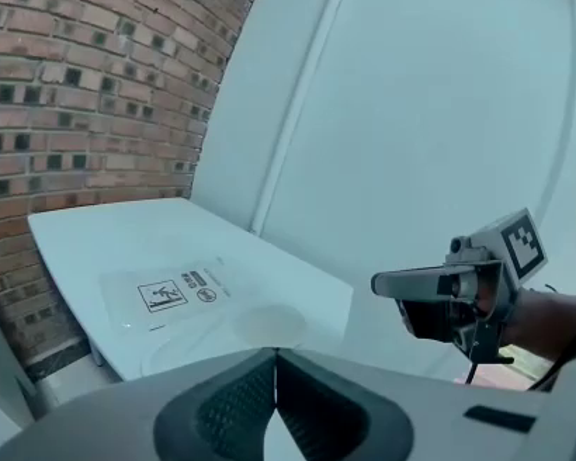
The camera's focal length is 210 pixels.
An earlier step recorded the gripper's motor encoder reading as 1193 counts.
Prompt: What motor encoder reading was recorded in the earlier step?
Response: 1193 counts

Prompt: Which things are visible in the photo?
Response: A white table with a clear printed plastic item on it, a brick wall, white panels, gripper jaws and a hand-held device with a square marker are visible.

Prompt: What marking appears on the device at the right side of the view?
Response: A black and white square pattern

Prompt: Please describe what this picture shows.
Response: The picture shows a wrist or hand-held gripper's view of a white table bearing a clear plastic item with printed symbols, beside a brick wall and white panels, with another device held at the right.

Prompt: Please tell me the depth of pixel [339, 238] as seen from the camera. Tell me briefly.
Response: Maybe 74.2 centimetres.

